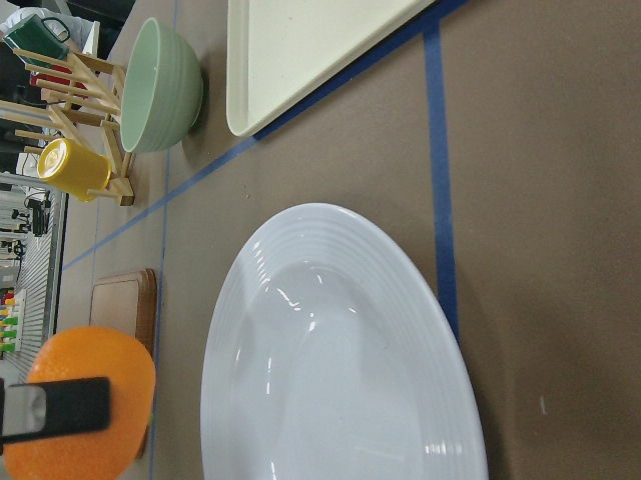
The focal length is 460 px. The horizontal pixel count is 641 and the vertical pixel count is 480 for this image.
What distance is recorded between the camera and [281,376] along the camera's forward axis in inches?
11.06

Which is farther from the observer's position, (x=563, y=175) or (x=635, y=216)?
(x=563, y=175)

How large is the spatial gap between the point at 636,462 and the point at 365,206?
16.1 cm

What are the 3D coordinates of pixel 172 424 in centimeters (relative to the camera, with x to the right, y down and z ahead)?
(-14.7, 18.6, 46.0)

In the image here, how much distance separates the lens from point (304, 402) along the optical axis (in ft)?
0.870

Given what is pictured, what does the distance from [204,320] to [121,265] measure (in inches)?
13.07

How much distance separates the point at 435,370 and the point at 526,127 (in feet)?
0.330

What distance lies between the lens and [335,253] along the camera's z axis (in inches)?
8.67

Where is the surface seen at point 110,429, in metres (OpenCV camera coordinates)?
(-0.091, 0.083, 0.199)

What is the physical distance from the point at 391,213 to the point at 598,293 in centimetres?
10.6

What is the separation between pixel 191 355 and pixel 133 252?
0.259 meters

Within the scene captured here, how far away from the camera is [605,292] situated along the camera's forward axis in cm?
15.3

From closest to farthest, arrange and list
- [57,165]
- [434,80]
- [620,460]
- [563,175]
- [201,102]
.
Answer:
[620,460] < [563,175] < [434,80] < [201,102] < [57,165]

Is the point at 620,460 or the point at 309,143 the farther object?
the point at 309,143

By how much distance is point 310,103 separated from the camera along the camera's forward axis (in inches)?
12.20

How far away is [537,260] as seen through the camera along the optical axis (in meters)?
0.173

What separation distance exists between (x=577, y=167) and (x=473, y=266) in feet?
0.181

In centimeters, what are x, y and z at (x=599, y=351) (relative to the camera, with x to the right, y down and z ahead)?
(9.2, 3.7, 15.2)

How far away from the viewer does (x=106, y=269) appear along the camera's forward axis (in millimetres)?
769

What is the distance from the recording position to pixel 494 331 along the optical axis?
0.184m

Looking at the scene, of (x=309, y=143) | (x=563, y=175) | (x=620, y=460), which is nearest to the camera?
(x=620, y=460)

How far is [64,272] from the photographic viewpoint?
1.156 meters
